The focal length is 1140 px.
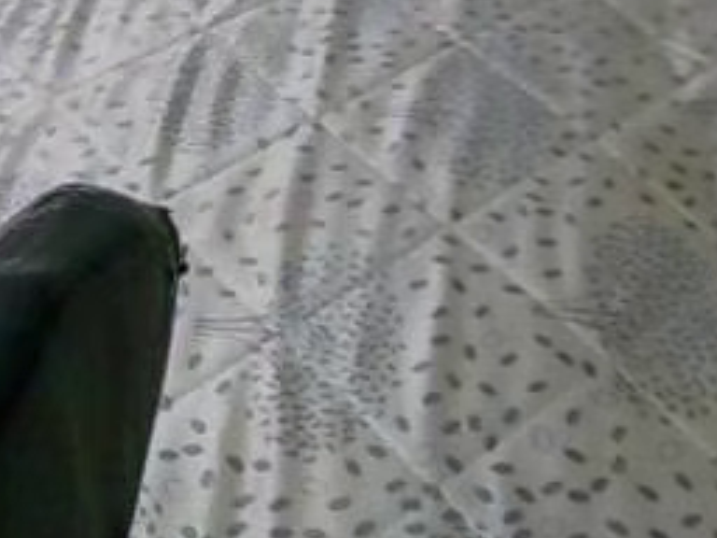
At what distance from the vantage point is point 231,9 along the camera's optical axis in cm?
64.2

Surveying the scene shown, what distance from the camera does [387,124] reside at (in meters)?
0.58

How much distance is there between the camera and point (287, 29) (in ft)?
2.06

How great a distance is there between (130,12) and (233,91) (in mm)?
93

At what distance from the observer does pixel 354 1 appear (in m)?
0.64

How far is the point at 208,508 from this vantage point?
1.470ft

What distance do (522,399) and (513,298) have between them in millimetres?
52

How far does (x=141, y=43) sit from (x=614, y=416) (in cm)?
32.8

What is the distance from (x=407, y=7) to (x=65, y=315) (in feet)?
1.92

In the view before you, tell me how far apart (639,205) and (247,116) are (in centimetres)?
20.2

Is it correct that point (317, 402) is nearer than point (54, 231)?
No

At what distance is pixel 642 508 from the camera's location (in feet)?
1.45

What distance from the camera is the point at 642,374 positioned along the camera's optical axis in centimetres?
48.2

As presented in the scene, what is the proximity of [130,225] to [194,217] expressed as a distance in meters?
0.46

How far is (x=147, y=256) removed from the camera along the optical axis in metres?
0.09

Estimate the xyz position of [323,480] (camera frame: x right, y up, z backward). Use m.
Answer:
(-0.013, -0.080, -0.453)

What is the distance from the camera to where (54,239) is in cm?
8.4

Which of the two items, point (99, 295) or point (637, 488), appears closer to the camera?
point (99, 295)

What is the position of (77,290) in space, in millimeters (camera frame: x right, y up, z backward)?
(-19, -1, -80)

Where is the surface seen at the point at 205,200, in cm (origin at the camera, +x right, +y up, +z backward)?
(-7.1, 3.3, -54.9)

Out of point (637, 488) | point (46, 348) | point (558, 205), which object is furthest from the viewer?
point (558, 205)

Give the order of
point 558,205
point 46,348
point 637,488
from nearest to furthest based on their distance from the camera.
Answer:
point 46,348 → point 637,488 → point 558,205
